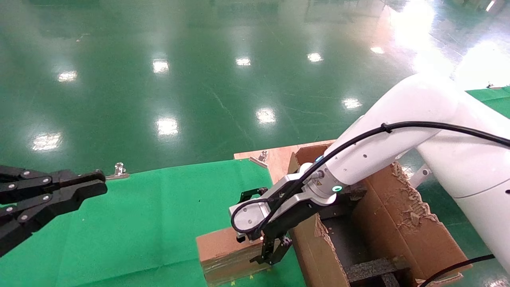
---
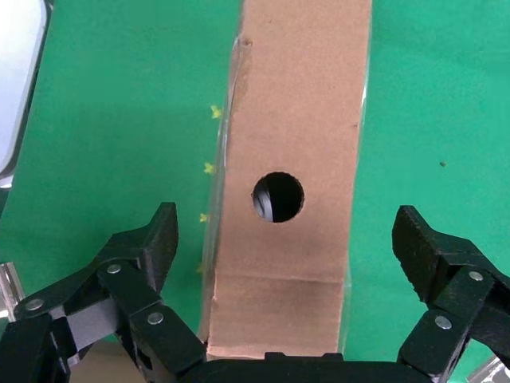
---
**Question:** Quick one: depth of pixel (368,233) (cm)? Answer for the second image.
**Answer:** about 39.2cm

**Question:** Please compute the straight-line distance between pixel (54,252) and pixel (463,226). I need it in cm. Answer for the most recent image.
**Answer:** about 45.5cm

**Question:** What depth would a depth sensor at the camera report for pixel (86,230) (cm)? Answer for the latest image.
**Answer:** about 37.4cm

